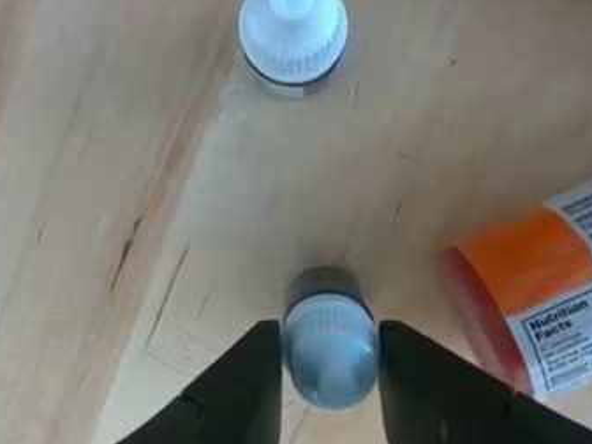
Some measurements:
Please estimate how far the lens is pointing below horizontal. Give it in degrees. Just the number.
83

